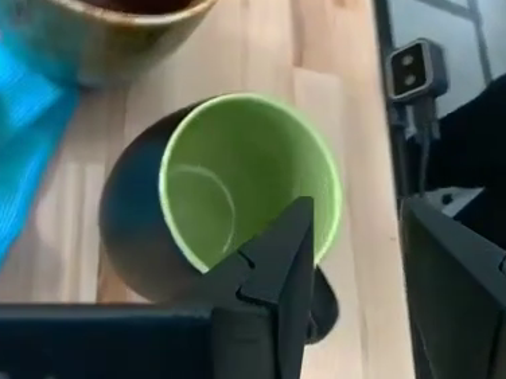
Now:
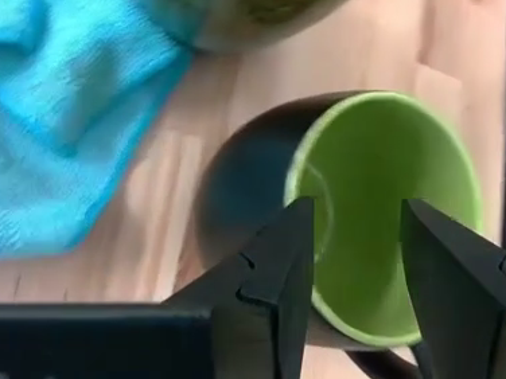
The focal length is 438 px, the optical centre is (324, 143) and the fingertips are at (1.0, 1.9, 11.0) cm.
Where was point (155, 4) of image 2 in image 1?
[31, 52]
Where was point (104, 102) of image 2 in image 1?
out of view
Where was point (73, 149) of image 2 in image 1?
out of view
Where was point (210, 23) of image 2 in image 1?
[84, 63]
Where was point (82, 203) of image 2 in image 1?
out of view
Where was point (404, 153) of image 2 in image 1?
[271, 142]
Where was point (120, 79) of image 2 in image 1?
[10, 124]
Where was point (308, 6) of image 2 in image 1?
[160, 35]
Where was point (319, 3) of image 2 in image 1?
[170, 31]
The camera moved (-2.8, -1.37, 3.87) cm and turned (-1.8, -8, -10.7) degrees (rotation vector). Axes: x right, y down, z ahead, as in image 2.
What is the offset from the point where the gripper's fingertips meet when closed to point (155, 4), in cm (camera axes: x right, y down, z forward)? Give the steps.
Same point in image 1: (31, 52)
Lens distortion: small, but the point shifts too little to triangulate reliably
Depth ≈ 17.3 cm
Right of the camera = (x - centre x) * depth / focal length = (155 - 324) * 17.3 / 438 = -6.7 cm
Down from the camera = (y - centre y) * depth / focal length = (4 - 143) * 17.3 / 438 = -5.5 cm
From the fingertips = (right, down, depth) - fingertips = (-6.7, -5.5, 17.3) - (1.0, 1.9, 11.0) = (-7.7, -7.4, 6.3) cm
Would closing now pinch that exact spot? no
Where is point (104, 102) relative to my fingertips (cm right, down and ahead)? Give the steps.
Same point in image 1: out of view, so can't triangulate
Depth ≈ 19.2 cm
Right of the camera ≈ -9.8 cm
Down from the camera ≈ -1.8 cm
From the fingertips = (right, down, depth) - fingertips = (-9.8, -1.8, 19.2) - (1.0, 1.9, 11.0) = (-10.8, -3.7, 8.2) cm
Would closing now pinch that exact spot? no
